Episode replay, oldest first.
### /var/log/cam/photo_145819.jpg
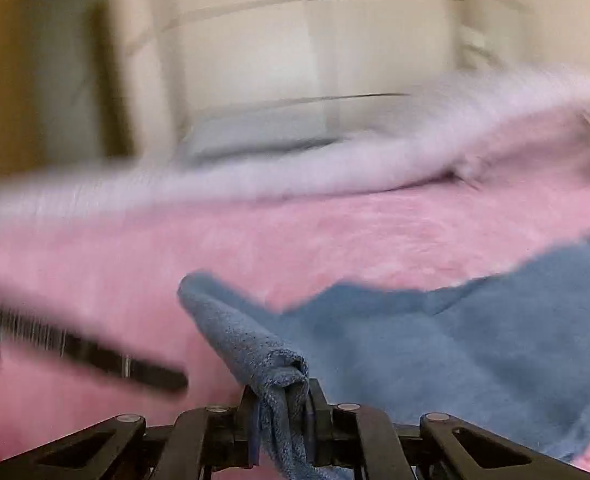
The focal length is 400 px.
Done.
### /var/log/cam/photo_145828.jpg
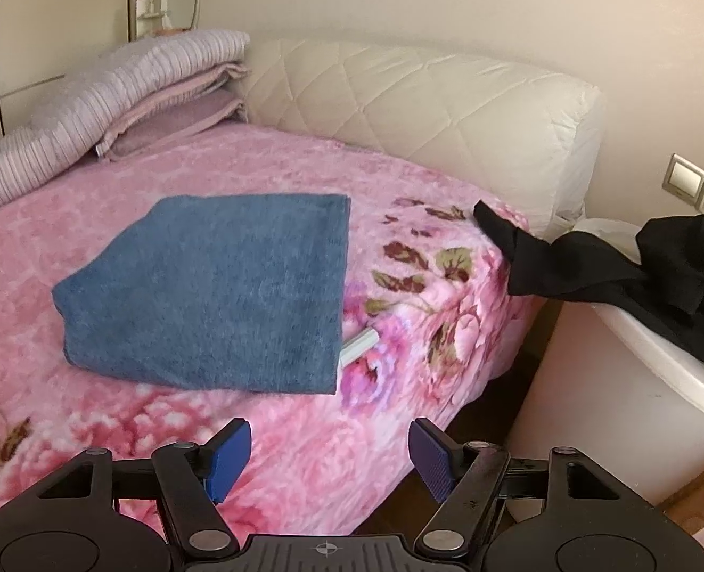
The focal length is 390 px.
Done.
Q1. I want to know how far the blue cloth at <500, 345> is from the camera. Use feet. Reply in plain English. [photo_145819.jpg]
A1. The range from the camera to the blue cloth at <500, 345> is 0.7 ft.

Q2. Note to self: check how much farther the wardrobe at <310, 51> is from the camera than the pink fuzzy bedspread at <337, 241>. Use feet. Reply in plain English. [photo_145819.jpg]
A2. From the camera, the wardrobe at <310, 51> is more distant than the pink fuzzy bedspread at <337, 241> by 5.0 ft.

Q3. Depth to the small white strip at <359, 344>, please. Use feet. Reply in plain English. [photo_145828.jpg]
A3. In camera coordinates, the small white strip at <359, 344> has a depth of 1.2 ft.

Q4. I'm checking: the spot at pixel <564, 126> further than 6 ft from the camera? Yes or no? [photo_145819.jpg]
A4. No.

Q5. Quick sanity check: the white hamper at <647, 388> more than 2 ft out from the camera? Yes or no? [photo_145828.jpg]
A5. No.

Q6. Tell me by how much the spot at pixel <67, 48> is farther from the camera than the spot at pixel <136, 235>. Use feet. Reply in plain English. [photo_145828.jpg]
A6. The front-to-back separation from the spot at pixel <136, 235> back to the spot at pixel <67, 48> is 3.5 ft.

